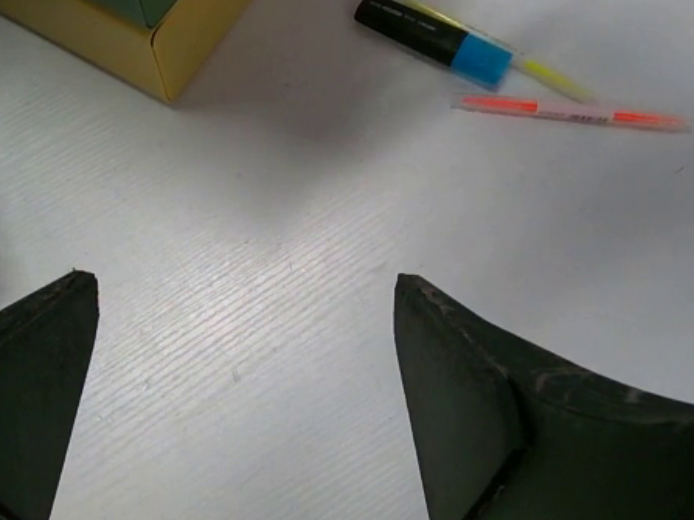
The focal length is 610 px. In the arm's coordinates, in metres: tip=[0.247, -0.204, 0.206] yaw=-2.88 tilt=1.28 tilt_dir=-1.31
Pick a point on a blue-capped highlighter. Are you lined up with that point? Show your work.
Blue-capped highlighter: at (451, 45)
Going straight down, the gripper lands at: (250, 389)
Offset right in the picture ~ 0.127 m
Offset up in the picture ~ 0.213 m
Picture right, in the arm's axes = (cos(yaw), sin(yaw)) = (cos(-2.88), sin(-2.88)) = (-0.966, -0.259)
Picture up, in the arm's axes = (-sin(yaw), cos(yaw)) = (0.259, -0.966)
Move = offset right * picture right + offset up * picture up = 0.127 * (-0.966, -0.259) + 0.213 * (0.259, -0.966) = (-0.068, -0.239) m
New position = tip + move = (0.247, -0.204) + (-0.068, -0.239) = (0.179, -0.443) m
Length of the move = sqrt((-0.068)**2 + (-0.239)**2) = 0.248 m
Lined up (within 0.02 m)? 0.248 >= 0.02, so no
